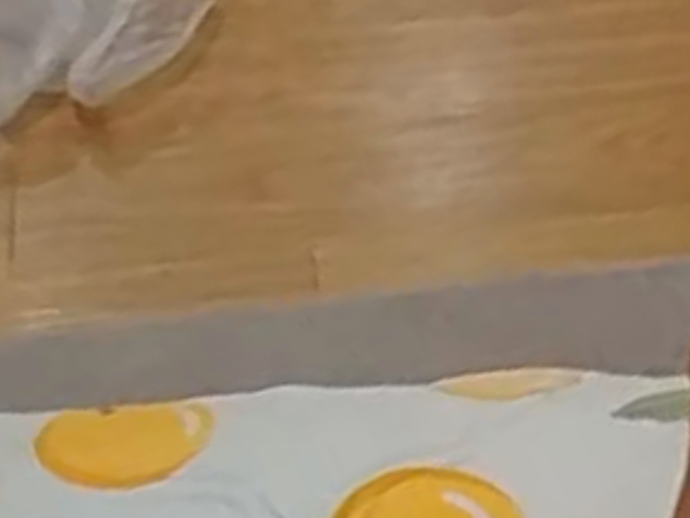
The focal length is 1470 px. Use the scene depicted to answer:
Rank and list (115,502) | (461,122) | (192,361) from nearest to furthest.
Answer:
(115,502), (192,361), (461,122)

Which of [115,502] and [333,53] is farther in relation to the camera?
[333,53]

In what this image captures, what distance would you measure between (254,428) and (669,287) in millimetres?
682

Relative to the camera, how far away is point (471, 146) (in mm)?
1407

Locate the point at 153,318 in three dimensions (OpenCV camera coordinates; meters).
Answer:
(-0.167, 0.052, 1.300)

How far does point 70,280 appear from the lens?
133.8 centimetres

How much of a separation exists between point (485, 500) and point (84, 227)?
815 mm

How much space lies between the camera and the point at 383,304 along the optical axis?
1296 millimetres

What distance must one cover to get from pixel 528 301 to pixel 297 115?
310 millimetres

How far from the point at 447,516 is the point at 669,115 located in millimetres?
876

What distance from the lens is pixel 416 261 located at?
1.323 meters

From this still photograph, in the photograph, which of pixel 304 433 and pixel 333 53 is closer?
pixel 304 433

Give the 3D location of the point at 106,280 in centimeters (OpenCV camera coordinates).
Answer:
(-21.3, 1.9, 133.0)

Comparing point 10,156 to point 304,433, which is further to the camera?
point 10,156

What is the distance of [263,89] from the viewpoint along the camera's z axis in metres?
1.453

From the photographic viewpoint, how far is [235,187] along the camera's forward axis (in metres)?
1.392

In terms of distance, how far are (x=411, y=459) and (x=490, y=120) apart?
82.3cm

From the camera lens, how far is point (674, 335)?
1261 mm

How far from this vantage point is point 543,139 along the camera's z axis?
4.614 feet

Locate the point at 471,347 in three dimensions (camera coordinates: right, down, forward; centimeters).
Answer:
(11.1, 7.7, 128.1)

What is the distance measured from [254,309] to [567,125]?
0.362m

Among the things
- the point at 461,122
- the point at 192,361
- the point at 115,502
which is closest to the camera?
the point at 115,502

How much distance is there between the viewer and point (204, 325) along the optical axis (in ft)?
4.238
